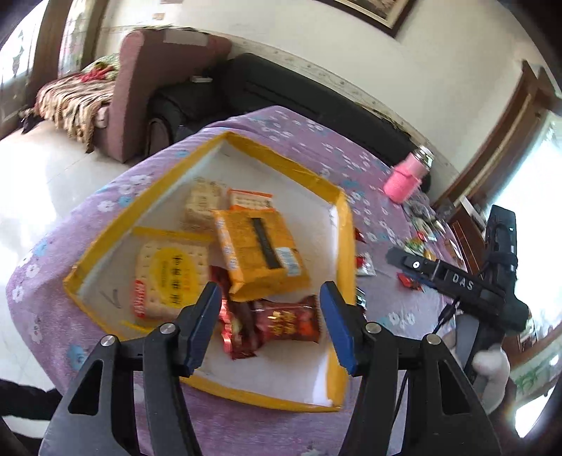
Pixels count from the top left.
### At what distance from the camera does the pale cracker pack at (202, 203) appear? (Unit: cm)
22.8

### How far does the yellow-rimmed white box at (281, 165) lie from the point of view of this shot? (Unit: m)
0.338

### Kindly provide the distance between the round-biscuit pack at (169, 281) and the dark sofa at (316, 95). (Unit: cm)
159.0

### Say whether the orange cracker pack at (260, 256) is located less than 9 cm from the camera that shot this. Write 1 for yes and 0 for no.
0

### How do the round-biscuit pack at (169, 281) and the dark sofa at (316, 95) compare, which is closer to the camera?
round-biscuit pack

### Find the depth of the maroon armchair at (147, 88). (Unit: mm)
909

